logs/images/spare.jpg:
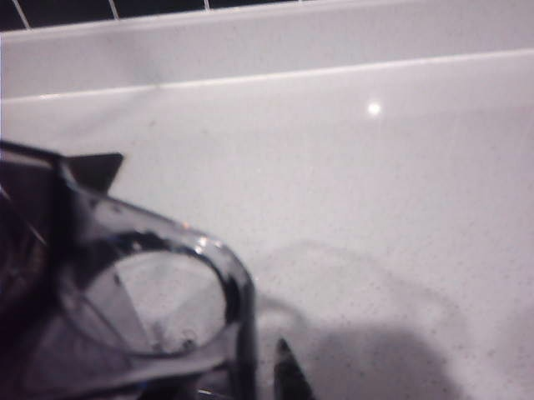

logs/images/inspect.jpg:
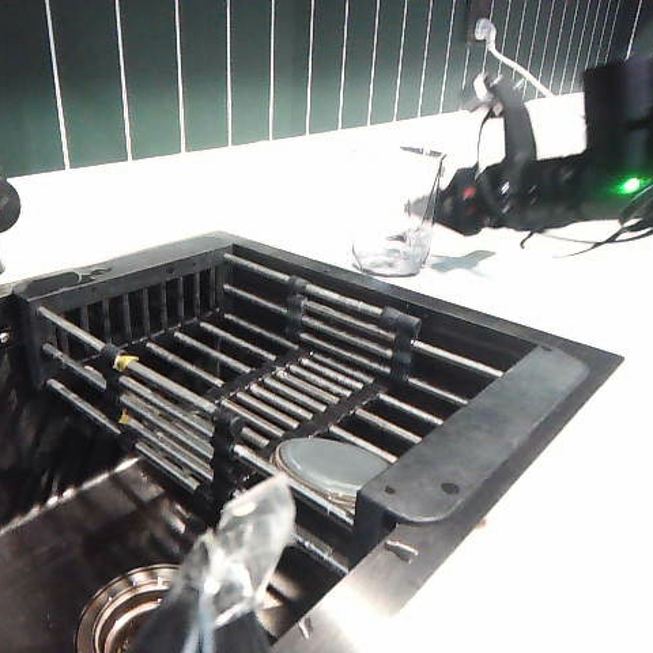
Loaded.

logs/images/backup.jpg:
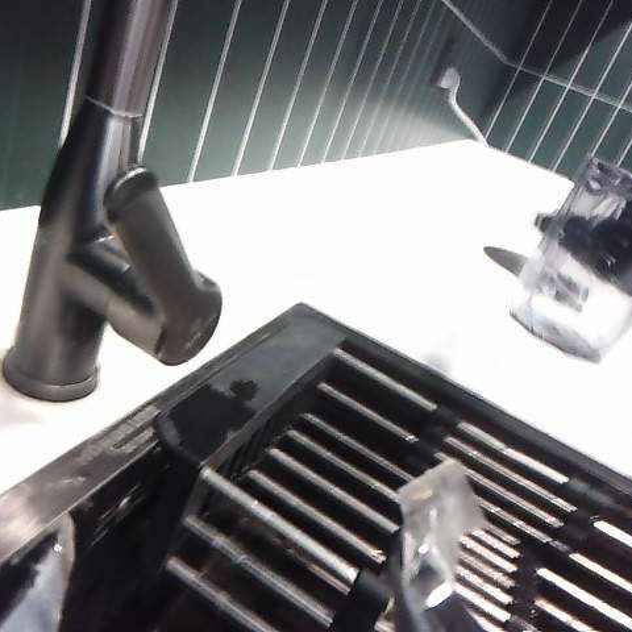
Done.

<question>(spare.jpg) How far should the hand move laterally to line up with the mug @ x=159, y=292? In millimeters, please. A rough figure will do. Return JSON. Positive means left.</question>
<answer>{"left_mm": 44}</answer>
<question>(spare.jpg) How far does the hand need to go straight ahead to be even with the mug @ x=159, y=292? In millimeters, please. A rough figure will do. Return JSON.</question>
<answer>{"answer_mm": 63}</answer>
